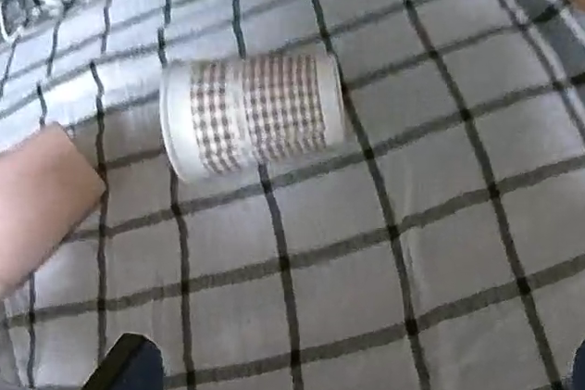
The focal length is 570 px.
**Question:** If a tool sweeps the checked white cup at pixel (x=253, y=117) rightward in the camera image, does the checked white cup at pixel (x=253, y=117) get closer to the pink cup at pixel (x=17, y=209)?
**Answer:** no

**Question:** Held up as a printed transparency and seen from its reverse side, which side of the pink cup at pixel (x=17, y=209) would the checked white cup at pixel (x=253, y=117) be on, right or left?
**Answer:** left

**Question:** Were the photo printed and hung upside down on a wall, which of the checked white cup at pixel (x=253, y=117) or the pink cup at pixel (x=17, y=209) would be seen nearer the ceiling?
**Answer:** the pink cup

